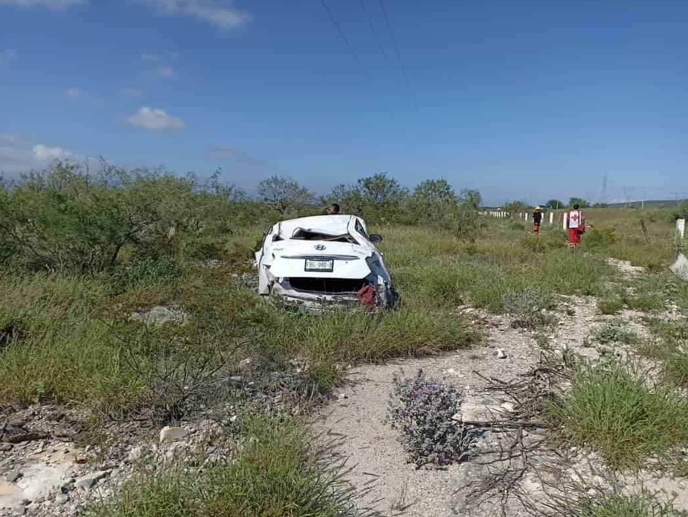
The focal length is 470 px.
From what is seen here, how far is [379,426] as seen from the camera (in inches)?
137

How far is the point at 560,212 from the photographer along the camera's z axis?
4307 centimetres

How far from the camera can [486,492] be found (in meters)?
2.71

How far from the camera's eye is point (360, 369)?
4.60 metres

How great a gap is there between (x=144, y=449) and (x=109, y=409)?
0.76 meters

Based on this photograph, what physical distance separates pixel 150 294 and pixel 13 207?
3.11 m

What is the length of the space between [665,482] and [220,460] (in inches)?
98.3

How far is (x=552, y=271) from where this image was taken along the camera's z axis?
30.6ft

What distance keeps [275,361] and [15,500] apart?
6.97 feet

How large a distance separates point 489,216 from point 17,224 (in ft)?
96.8

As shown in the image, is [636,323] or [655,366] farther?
[636,323]

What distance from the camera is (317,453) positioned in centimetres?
297

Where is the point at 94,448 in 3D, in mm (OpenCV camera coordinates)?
(-1606, 1217, 3015)

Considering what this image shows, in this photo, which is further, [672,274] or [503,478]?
[672,274]

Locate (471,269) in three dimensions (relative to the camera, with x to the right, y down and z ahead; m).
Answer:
(2.33, 0.21, 8.65)

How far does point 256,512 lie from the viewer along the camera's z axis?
2197 mm

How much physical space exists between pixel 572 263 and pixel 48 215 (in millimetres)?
9512

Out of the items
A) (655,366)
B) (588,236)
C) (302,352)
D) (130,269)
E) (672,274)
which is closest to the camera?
(655,366)

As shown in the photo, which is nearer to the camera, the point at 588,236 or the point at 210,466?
the point at 210,466

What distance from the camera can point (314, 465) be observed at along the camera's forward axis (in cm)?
270

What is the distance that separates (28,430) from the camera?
3207 mm

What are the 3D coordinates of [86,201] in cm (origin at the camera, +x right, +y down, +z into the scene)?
(-433, -97, 791)

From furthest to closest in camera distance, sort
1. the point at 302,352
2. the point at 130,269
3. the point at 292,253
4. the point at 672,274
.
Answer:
the point at 672,274 → the point at 130,269 → the point at 292,253 → the point at 302,352
